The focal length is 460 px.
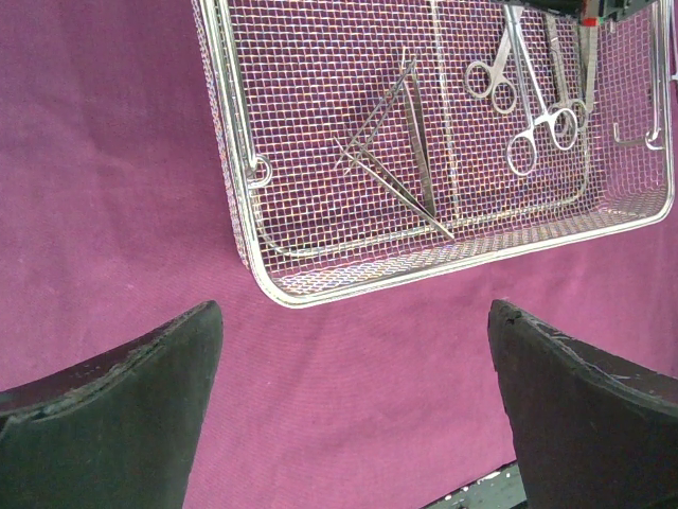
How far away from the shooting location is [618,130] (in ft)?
1.282

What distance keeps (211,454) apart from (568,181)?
0.360m

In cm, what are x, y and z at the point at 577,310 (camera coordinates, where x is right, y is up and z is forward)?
(22.5, -5.2, 41.6)

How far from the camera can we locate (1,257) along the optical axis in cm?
24.4

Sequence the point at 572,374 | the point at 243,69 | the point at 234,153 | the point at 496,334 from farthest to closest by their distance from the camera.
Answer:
the point at 243,69 → the point at 234,153 → the point at 496,334 → the point at 572,374

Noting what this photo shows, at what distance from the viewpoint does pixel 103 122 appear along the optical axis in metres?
0.258

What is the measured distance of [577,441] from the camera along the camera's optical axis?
0.087 metres

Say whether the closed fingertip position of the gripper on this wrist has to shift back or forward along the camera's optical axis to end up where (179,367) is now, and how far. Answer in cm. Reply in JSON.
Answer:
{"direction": "back", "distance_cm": 3.4}

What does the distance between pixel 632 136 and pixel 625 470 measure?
1.295 feet

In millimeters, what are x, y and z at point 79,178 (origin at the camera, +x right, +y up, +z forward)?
(-142, 42, 256)

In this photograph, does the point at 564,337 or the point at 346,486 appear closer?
the point at 564,337

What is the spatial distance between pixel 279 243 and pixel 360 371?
112 mm

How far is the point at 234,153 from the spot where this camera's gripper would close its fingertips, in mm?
127

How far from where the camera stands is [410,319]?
0.345 meters

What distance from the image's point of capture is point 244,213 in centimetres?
23.7

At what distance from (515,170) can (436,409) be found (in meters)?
0.206

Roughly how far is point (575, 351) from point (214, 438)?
25.6 cm

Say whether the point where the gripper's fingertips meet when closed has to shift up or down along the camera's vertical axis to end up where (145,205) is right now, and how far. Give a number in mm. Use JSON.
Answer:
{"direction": "up", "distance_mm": 47}

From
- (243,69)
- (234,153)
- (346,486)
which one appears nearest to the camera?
(234,153)

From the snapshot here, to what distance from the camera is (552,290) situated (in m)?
0.401

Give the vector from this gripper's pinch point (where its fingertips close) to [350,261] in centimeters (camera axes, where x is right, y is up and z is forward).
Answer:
(0.3, 1.4, 17.1)

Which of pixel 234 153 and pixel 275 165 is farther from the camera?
pixel 275 165

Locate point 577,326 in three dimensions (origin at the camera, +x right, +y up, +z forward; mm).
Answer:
(226, -68, 417)

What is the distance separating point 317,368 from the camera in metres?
0.319

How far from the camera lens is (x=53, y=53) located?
9.74 inches

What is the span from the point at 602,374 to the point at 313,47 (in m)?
0.278

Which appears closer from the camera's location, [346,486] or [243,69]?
[243,69]
